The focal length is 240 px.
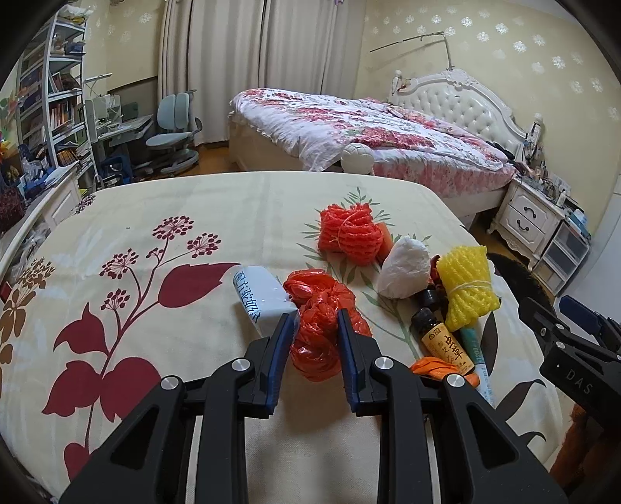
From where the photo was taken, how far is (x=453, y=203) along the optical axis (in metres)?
1.051

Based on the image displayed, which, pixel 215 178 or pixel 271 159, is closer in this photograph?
pixel 215 178

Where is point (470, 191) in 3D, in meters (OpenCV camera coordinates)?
(0.871, -0.381, 1.061)

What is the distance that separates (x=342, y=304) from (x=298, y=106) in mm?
1355

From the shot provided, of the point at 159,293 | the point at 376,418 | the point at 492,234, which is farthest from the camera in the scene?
the point at 492,234

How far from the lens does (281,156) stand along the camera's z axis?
858 millimetres

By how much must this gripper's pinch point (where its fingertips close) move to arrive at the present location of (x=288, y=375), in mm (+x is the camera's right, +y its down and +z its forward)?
(-16, 46, 21)

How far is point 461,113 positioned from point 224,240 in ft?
8.478

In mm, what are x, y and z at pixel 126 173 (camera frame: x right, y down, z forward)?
(-1431, -672, 1333)

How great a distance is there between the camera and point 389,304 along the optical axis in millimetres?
207

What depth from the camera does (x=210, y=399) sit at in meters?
0.055

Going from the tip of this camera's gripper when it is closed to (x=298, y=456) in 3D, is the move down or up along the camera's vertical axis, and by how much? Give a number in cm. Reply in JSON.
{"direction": "down", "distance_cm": 8.6}

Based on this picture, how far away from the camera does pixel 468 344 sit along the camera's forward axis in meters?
0.171

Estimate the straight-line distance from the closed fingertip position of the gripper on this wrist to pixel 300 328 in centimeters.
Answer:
1.7

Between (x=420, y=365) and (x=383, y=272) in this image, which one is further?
(x=383, y=272)

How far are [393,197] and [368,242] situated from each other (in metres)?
0.200

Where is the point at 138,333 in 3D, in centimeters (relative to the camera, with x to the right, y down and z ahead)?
(-14.7, 6.2, 15.5)

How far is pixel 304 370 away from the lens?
4.40 inches

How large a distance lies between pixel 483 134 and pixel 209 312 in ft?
8.262

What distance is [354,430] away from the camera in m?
0.125

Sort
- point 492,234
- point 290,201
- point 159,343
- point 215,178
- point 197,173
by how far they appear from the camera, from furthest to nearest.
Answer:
1. point 197,173
2. point 492,234
3. point 215,178
4. point 290,201
5. point 159,343

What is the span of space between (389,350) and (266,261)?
141 millimetres

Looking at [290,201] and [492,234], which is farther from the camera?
[492,234]

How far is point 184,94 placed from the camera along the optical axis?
1599 millimetres

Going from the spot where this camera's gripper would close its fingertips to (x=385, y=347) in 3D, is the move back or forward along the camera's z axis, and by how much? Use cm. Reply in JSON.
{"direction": "forward", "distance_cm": 4.4}

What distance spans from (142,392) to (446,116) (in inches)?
109.96

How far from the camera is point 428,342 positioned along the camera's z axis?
16.6 cm
